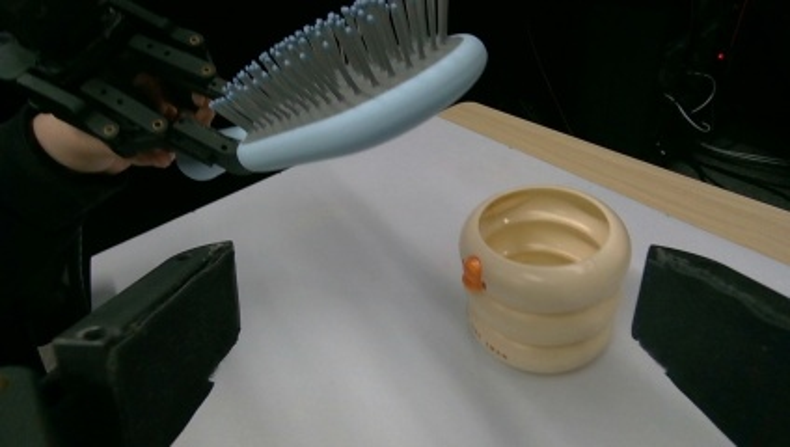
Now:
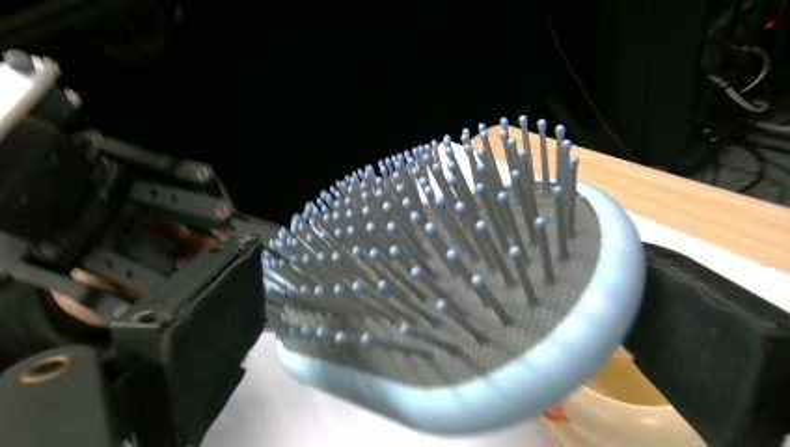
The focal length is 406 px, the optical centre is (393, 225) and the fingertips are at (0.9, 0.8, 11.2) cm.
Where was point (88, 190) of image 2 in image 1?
[95, 25]
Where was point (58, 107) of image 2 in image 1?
out of view
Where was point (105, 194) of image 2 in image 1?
[108, 34]
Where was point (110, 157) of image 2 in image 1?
[116, 7]
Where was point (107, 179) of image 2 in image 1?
[112, 23]
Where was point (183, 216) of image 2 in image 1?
[172, 68]
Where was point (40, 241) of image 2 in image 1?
[46, 60]
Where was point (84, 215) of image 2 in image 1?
[90, 45]
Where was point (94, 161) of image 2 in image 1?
[102, 6]
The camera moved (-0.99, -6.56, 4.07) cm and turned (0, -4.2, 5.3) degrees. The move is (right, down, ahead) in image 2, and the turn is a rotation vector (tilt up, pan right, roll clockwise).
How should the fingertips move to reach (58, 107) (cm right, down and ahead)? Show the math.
In image 1: out of view, so can't triangulate
Depth ≈ 15.9 cm
Right of the camera ≈ -13.3 cm
Down from the camera ≈ -4.7 cm
Offset = (right, down, depth) − fingertips = (-13.3, -4.7, 15.9) − (0.9, 0.8, 11.2) = (-14.2, -5.5, 4.7) cm
Between the fingers? no
